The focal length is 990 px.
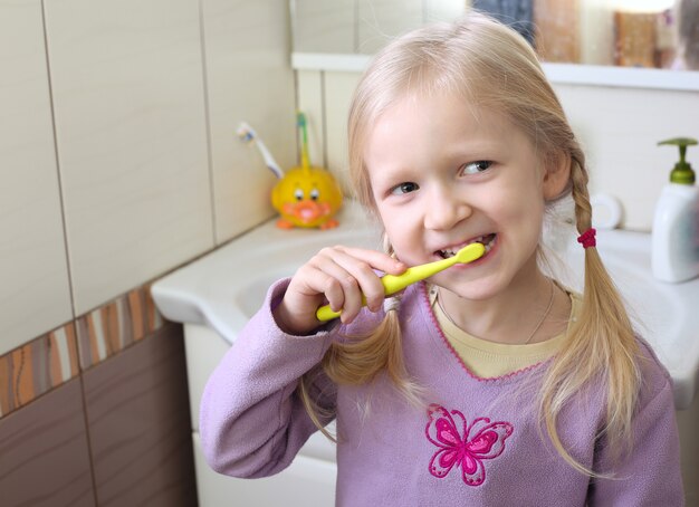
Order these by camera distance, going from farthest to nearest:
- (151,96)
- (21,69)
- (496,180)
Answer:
(151,96)
(21,69)
(496,180)

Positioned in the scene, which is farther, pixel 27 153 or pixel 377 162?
pixel 27 153

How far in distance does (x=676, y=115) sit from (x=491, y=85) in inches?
24.7

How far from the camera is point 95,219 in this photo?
121cm

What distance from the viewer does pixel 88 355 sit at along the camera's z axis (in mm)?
1238

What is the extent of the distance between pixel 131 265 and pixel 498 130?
2.09 ft

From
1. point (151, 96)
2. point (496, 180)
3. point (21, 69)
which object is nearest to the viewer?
point (496, 180)

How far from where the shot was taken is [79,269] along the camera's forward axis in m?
1.20

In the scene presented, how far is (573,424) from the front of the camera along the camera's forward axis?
2.84 feet

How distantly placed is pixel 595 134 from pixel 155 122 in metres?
0.61

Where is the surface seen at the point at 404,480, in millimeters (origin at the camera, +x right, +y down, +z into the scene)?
(50, 205, 898)

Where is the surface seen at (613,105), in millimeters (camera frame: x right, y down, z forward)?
(366, -205, 1378)

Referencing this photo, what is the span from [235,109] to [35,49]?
41cm

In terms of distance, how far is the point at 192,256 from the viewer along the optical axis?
4.63ft

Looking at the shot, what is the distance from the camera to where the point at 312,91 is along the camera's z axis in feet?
5.24

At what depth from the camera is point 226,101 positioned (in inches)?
56.3

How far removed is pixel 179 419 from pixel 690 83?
2.76 feet

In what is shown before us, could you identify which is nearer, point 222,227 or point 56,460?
point 56,460

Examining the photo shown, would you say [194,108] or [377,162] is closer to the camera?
[377,162]

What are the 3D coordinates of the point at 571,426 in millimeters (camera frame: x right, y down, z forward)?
(193, 151, 867)

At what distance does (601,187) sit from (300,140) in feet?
1.63

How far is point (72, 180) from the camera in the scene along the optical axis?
1.16 metres

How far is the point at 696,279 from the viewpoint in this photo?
129cm
